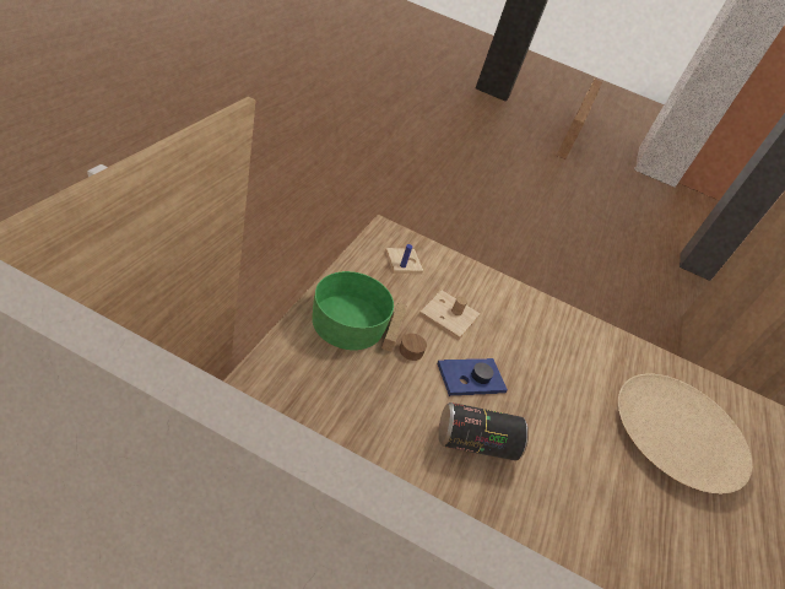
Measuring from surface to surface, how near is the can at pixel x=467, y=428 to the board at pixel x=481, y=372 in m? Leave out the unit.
0.052
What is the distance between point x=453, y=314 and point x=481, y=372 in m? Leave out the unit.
0.148
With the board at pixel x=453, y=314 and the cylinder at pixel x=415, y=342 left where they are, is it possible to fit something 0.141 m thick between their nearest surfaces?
no
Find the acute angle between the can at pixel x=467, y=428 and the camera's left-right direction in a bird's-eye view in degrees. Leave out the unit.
3
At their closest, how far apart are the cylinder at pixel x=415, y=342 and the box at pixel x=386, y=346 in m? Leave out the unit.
0.010
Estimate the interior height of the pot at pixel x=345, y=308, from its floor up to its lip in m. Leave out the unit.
0.055
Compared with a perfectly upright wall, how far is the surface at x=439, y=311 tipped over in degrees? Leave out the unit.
89
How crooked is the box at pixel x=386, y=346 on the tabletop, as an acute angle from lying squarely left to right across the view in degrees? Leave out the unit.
76
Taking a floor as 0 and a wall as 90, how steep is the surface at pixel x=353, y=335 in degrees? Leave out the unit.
87
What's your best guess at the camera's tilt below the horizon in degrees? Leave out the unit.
41
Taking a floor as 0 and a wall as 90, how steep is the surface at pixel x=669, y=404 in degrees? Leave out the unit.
1
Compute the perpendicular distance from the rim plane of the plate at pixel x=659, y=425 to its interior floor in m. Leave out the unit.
0.019
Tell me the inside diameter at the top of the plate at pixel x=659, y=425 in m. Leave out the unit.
0.233
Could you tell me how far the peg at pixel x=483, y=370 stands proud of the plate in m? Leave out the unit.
0.015
